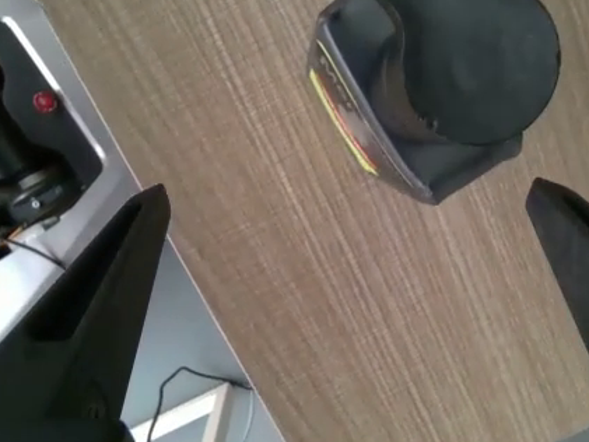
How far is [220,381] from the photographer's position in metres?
1.054

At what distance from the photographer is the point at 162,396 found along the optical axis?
3.466 feet

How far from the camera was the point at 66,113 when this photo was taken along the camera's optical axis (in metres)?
0.738

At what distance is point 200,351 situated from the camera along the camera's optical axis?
1039 mm

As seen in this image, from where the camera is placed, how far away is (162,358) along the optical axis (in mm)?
1042

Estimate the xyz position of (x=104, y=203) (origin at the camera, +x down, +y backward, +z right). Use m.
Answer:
(-0.029, -0.782, -0.317)

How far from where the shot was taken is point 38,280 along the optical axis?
0.778 m

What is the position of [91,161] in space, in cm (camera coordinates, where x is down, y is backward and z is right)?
(-9.8, -76.4, -33.1)

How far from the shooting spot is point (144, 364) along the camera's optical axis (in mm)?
1047

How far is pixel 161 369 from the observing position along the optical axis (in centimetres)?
104.7

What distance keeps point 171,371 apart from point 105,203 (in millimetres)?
456
